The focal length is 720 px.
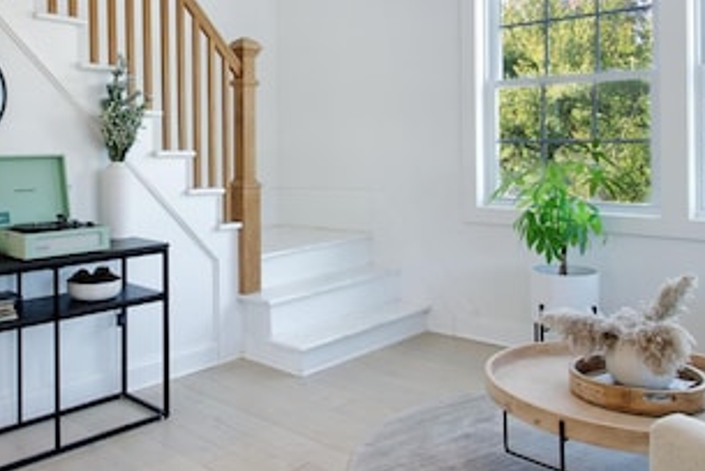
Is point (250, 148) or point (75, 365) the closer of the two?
point (75, 365)

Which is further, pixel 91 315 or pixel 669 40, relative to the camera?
pixel 669 40

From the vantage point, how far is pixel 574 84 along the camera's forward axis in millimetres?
4182

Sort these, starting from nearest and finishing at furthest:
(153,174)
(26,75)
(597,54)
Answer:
(26,75) → (153,174) → (597,54)

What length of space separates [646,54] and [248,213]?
7.24 feet

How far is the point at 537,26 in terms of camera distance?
427 cm

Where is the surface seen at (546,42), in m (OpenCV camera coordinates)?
(1.08, -1.11, 4.24)

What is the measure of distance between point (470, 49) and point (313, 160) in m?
1.46

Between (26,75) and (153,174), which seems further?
(153,174)

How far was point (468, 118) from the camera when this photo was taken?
443 cm

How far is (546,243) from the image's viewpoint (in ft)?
12.8

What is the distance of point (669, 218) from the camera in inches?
153

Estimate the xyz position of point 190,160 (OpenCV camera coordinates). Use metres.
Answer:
(-0.83, -0.39, 3.62)

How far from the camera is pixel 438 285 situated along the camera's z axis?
4.70 m

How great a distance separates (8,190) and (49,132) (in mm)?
358

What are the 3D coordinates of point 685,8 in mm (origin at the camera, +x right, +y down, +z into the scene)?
(1584, -1118, 3716)

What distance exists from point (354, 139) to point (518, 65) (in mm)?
1202

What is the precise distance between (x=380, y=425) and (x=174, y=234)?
1334 mm

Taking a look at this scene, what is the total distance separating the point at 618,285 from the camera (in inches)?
162

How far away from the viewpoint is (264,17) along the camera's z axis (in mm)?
5353

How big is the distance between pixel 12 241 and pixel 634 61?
3191mm

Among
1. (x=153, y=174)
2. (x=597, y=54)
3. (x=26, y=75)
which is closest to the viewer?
(x=26, y=75)

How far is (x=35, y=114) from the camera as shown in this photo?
9.55 feet
